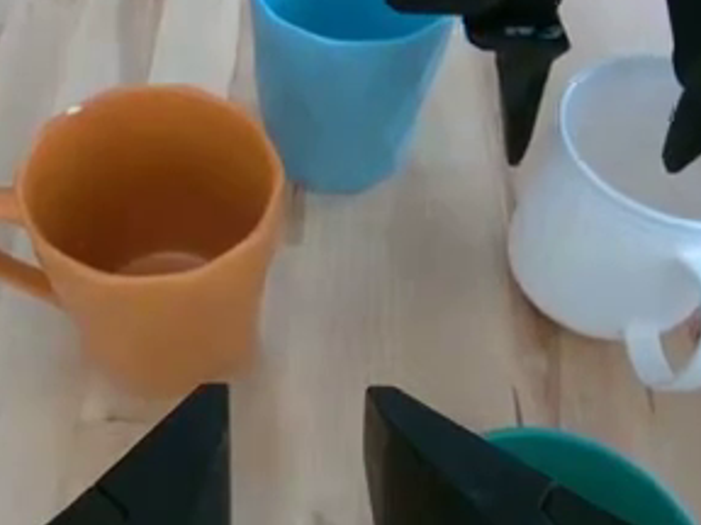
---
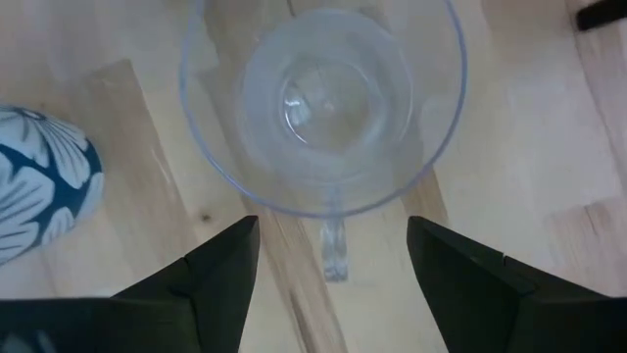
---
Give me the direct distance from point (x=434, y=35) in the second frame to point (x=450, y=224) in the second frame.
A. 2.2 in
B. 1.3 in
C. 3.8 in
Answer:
C.
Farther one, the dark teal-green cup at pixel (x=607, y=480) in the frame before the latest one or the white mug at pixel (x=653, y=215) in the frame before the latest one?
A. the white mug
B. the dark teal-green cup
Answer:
A.
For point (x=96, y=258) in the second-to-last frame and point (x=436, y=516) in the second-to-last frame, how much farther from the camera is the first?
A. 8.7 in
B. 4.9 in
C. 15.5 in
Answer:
A.
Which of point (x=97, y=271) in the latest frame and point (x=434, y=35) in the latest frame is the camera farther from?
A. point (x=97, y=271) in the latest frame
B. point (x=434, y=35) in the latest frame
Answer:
A.
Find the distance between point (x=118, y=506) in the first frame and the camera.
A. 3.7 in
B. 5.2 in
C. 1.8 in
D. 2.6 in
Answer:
D.
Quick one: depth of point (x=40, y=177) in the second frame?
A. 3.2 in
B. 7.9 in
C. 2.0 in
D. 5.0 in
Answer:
D.
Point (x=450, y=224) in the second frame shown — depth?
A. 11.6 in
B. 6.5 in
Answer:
B.
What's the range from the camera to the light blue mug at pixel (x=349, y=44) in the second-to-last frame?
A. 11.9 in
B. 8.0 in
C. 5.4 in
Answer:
A.
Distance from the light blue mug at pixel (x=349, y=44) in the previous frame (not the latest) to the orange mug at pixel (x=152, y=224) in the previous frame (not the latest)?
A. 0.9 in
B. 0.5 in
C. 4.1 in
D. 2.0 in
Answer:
C.
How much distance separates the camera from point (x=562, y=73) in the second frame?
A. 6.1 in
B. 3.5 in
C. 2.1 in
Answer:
A.
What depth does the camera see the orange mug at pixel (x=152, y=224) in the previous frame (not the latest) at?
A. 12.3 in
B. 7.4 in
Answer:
A.
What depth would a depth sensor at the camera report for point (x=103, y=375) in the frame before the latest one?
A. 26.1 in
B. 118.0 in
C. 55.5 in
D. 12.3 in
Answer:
D.
